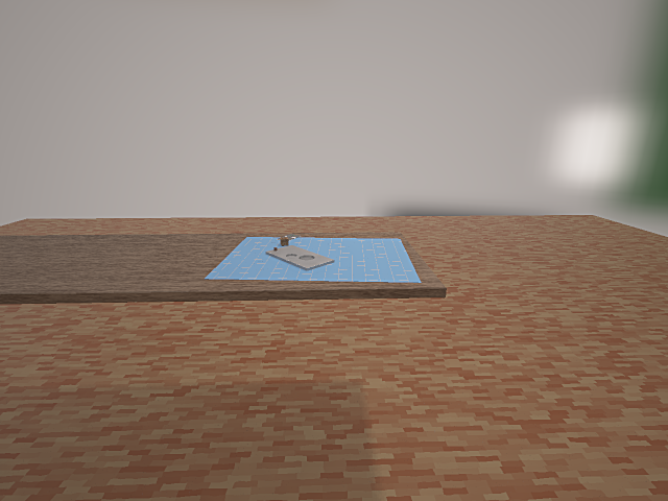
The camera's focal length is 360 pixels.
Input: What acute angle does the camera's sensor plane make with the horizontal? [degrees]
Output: 72 deg.
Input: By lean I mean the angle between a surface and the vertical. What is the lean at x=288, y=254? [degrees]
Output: 89 deg.
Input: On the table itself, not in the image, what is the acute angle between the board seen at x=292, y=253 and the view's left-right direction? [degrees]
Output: 47 deg.
